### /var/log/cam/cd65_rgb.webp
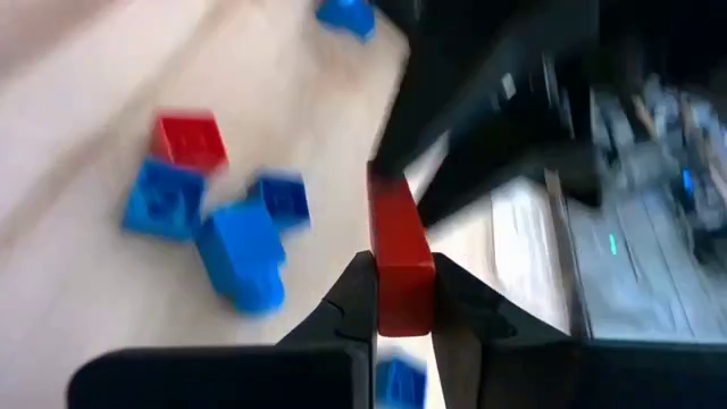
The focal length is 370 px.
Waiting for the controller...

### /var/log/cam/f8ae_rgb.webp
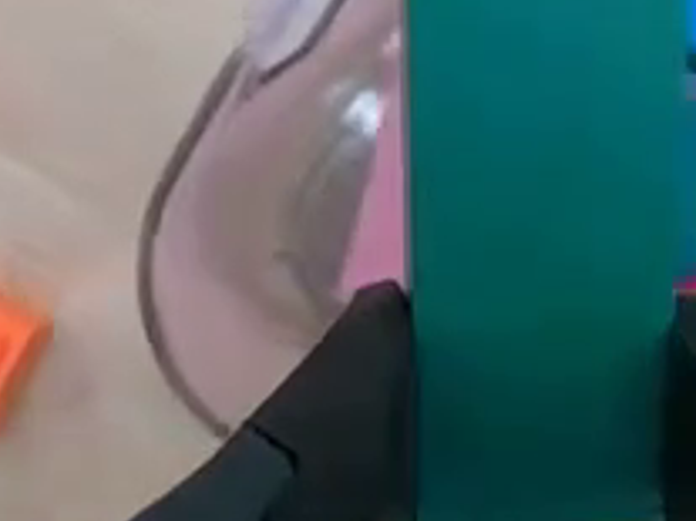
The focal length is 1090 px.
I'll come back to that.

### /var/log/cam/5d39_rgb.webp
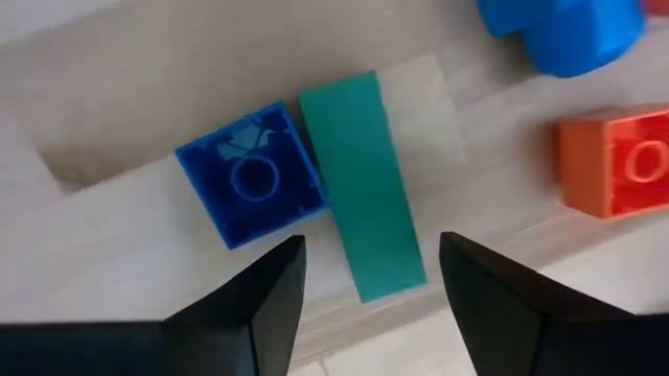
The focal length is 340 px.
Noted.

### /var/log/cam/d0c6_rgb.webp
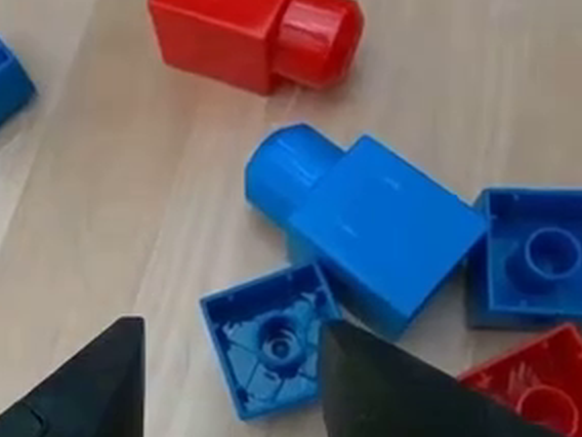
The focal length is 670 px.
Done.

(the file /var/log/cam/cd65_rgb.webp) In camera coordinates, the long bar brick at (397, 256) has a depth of 9.1 cm.
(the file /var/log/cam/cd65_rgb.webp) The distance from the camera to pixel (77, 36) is 20.5 cm.
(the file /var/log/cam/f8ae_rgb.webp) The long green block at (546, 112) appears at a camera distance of 8.6 cm.
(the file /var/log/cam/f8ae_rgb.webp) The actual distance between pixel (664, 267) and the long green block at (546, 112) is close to 1.7 cm.
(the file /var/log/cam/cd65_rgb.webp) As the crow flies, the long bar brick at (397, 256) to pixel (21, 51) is 22.2 cm.
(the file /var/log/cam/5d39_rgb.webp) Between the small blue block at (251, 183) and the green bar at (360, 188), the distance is 3.3 cm.
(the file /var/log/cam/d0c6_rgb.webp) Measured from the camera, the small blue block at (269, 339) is 17.4 cm away.
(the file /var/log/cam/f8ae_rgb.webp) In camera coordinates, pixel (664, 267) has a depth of 9.0 cm.
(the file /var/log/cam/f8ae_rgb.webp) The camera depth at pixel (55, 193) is 26.9 cm.
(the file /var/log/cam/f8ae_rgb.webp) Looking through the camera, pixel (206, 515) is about 6.6 cm away.
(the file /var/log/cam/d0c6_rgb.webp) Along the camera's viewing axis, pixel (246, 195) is 18.5 cm out.
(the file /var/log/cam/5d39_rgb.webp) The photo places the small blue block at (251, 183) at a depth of 10.2 cm.
